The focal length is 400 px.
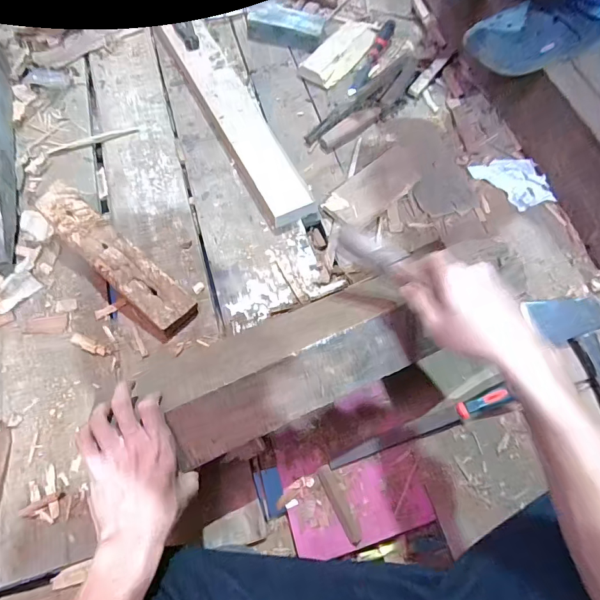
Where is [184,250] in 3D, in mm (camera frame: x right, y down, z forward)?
(-198, -85, 678)

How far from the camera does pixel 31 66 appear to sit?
84.6 centimetres

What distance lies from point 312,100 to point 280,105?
0.07m

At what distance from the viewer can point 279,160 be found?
0.72 metres

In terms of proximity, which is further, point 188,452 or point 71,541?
point 71,541

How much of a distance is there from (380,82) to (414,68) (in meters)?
0.10

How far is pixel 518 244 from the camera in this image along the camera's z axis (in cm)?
71.5

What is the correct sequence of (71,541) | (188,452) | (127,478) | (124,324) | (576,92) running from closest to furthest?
(127,478)
(188,452)
(71,541)
(124,324)
(576,92)

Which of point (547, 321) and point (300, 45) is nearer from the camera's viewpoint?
point (547, 321)

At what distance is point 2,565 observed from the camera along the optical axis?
49.4cm

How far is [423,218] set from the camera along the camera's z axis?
2.378 ft

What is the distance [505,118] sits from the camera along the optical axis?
83.0 cm

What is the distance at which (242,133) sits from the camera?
739 millimetres

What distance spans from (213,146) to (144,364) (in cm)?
44.3

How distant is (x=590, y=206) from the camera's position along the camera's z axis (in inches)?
26.93

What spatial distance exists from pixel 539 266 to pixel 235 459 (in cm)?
59.8

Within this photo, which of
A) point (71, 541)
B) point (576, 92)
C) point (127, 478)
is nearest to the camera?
point (127, 478)

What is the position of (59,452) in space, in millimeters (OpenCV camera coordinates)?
(-330, 209, 543)

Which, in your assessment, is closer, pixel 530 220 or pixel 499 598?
pixel 499 598

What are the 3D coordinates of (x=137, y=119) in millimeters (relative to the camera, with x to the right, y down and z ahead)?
(-328, -362, 801)

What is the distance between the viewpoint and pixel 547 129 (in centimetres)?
73.8

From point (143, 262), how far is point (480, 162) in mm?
649

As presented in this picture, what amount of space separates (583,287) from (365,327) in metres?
0.46
